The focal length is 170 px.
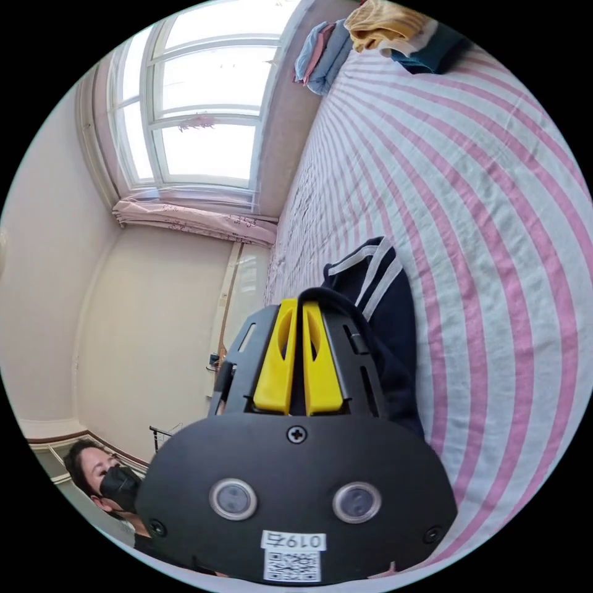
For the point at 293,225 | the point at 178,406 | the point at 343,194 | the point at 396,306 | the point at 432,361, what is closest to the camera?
the point at 432,361

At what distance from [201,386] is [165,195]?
302.1 centimetres

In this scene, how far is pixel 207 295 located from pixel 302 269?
210.6 centimetres

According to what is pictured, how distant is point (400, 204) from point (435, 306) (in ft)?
0.545

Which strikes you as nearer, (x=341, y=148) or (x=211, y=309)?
(x=341, y=148)

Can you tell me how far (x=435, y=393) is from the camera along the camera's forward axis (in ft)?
0.426

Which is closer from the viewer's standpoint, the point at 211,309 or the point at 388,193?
the point at 388,193

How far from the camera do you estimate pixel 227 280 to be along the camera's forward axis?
2.522 meters

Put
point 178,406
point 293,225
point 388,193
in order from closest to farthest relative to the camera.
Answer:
point 388,193
point 293,225
point 178,406

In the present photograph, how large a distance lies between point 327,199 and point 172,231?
127.40 inches

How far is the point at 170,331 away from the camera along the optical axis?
2088 mm

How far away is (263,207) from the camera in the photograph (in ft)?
7.777

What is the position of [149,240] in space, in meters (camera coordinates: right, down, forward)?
(-2.694, -1.099, 2.326)

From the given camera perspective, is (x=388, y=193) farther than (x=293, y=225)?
No

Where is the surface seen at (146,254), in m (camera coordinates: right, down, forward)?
(-2.645, -0.808, 2.242)

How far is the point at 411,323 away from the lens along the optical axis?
0.579ft

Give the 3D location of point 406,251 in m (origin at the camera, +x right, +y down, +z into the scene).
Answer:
(0.146, -0.068, 0.203)

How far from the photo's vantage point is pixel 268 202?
7.501ft

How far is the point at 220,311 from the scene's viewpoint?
2343mm

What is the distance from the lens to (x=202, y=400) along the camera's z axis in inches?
75.91

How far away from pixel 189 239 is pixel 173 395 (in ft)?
8.224

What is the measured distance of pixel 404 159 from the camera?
0.634 feet

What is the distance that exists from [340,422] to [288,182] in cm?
249.3
